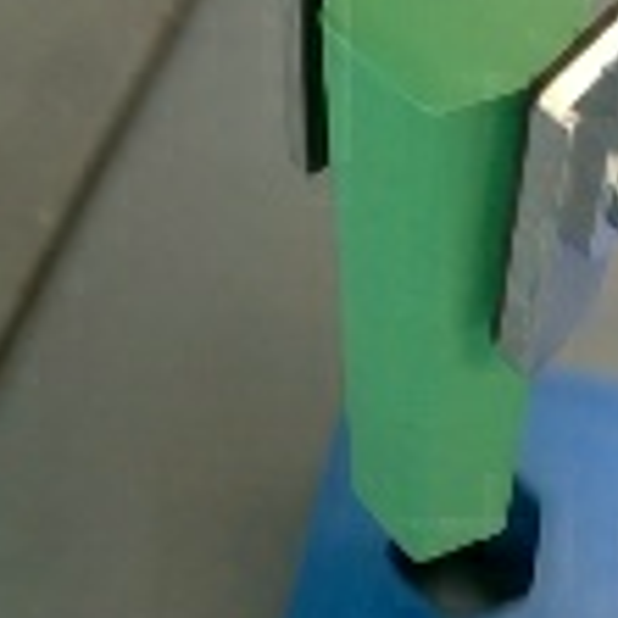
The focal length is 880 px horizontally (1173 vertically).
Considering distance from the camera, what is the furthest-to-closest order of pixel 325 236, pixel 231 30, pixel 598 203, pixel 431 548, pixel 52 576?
pixel 231 30, pixel 325 236, pixel 52 576, pixel 431 548, pixel 598 203

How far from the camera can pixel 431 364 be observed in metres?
0.145

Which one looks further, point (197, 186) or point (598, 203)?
point (197, 186)

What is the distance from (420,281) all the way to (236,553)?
0.564 ft

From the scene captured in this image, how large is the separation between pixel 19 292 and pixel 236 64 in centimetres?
12.9

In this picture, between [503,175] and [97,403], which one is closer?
[503,175]

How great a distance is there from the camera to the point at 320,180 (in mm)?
371

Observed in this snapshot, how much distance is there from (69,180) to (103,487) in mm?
116

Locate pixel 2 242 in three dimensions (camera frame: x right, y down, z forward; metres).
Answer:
(-0.119, -0.019, 0.352)

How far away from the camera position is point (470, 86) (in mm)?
115

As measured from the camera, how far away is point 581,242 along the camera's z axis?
0.392ft

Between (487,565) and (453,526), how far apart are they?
3.68 inches

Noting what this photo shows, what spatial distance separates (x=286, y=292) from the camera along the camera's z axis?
34.3 cm

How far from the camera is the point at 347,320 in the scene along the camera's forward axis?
162mm

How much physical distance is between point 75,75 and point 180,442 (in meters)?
0.145

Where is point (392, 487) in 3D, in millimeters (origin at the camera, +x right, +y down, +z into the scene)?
(18, 28, 182)

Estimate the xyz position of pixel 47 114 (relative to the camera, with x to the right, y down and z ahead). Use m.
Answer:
(-0.108, -0.060, 0.376)

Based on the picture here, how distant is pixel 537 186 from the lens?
116 mm

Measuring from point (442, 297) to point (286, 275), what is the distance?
0.702ft

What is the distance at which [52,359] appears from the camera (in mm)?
337

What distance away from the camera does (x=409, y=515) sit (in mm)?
182

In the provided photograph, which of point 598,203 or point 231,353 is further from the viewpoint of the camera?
point 231,353

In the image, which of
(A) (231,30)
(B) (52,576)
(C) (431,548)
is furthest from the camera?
(A) (231,30)
